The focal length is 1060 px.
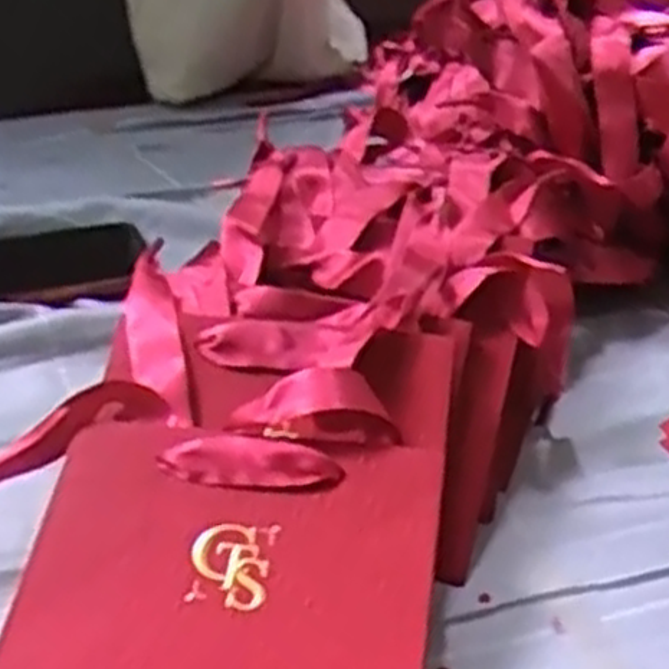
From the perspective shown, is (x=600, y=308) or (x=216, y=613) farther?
(x=600, y=308)

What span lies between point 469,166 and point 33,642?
304 mm

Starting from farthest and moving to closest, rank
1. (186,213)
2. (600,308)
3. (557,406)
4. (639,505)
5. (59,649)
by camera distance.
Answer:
(186,213), (600,308), (557,406), (639,505), (59,649)

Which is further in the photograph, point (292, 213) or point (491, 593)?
point (292, 213)

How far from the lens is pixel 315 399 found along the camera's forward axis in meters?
0.399

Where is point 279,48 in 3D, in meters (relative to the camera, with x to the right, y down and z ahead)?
(-0.045, -0.234, 0.866)

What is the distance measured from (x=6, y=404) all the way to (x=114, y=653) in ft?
0.667

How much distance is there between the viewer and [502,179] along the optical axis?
529mm

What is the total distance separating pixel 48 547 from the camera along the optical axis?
373mm

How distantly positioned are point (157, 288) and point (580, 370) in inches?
8.60

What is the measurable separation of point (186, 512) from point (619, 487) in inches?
7.59

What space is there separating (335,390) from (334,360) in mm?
15

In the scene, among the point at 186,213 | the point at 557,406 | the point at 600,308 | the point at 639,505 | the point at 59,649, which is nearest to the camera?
the point at 59,649

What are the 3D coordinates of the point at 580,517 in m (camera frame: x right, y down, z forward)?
(0.103, 0.077, 0.440)

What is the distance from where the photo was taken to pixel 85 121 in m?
0.788

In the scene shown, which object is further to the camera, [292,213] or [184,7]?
[184,7]

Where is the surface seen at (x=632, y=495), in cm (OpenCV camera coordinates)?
(12.9, 7.0, 45.2)

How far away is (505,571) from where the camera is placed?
413 millimetres

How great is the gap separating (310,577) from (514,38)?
14.70 inches

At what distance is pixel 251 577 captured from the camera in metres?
0.367

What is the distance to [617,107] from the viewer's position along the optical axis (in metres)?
0.565

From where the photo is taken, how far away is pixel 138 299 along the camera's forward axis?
44.9cm

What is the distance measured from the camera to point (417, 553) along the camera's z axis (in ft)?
1.204
